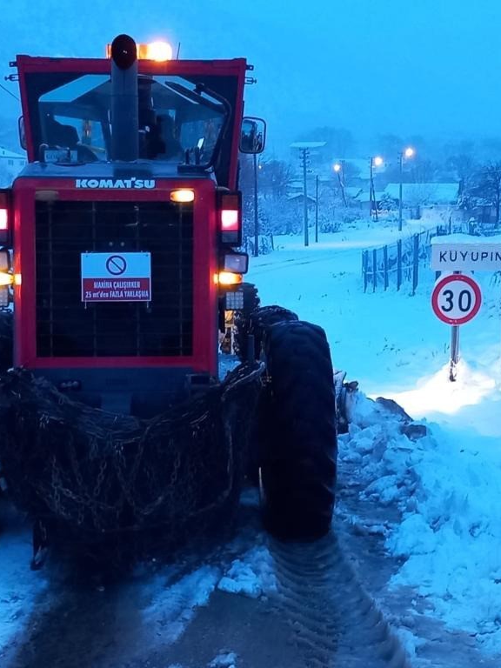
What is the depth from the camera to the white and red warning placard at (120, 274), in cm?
516.8
